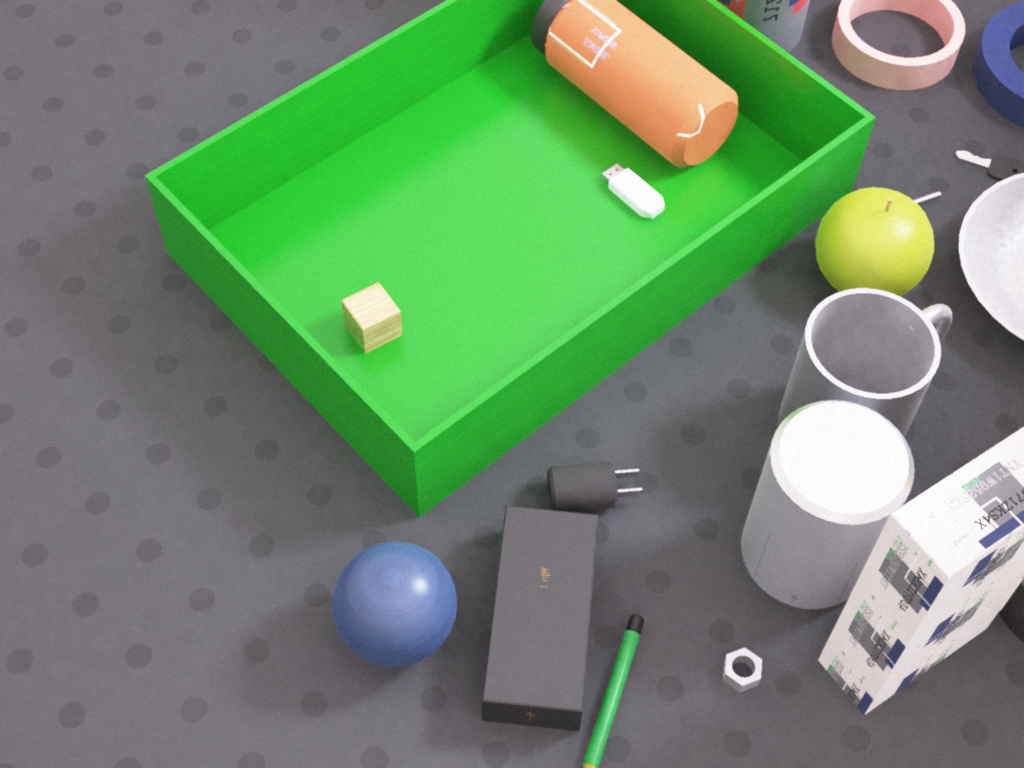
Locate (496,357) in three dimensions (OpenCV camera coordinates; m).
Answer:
(-0.010, -0.017, 0.903)

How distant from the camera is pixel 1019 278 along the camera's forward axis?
944mm

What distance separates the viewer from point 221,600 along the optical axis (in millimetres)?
812

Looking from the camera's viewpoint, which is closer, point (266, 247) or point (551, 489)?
point (551, 489)

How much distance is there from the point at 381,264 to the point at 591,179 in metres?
0.16

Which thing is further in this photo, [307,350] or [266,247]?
[266,247]

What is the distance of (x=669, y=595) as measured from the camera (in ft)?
2.69

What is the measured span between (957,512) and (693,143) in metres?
0.38

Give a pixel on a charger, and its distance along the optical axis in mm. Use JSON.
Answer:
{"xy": [587, 486], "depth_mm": 831}

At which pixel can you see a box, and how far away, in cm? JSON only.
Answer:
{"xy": [933, 577], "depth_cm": 65.1}

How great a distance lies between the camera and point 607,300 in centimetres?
92.9

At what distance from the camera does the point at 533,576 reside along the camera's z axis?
79.0 centimetres

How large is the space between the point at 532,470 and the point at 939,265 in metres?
0.31

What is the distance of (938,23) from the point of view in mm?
1071

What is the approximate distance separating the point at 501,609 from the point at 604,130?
1.261 feet

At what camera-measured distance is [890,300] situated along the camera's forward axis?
82.6 centimetres

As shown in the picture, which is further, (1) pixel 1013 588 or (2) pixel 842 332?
(2) pixel 842 332

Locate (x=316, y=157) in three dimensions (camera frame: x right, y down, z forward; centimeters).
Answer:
(-13.3, -15.4, 98.4)

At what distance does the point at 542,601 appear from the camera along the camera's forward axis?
2.567 feet
